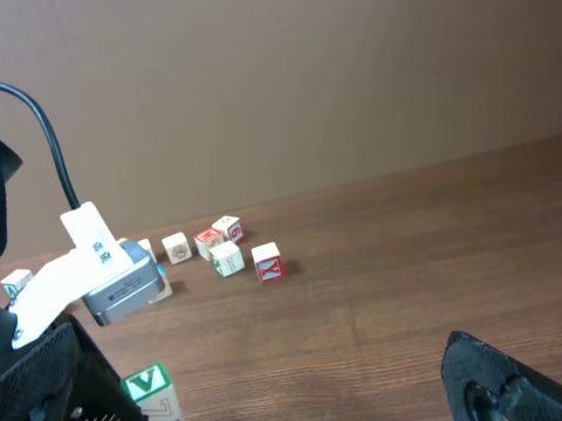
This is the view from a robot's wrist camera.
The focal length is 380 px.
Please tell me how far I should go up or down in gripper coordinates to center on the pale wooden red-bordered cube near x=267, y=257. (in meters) 0.158 down
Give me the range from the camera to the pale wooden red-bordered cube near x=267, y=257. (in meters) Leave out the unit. 0.432
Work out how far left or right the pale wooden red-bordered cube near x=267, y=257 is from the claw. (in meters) 0.007 right
